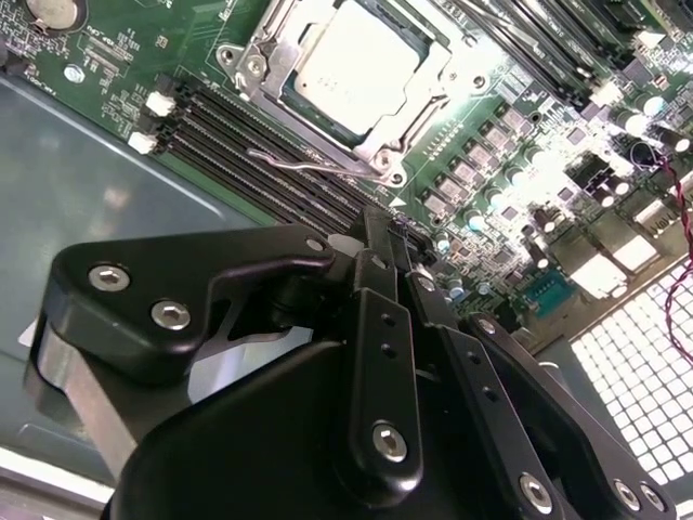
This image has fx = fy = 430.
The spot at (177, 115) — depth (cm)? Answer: Around 18.7 cm
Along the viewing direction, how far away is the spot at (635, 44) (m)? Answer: Around 0.165 m
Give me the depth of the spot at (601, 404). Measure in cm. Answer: Around 18.7 cm
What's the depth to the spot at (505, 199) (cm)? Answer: Around 20.7 cm
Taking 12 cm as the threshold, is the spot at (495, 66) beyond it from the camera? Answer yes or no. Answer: Yes
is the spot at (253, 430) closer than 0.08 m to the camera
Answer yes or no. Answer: Yes
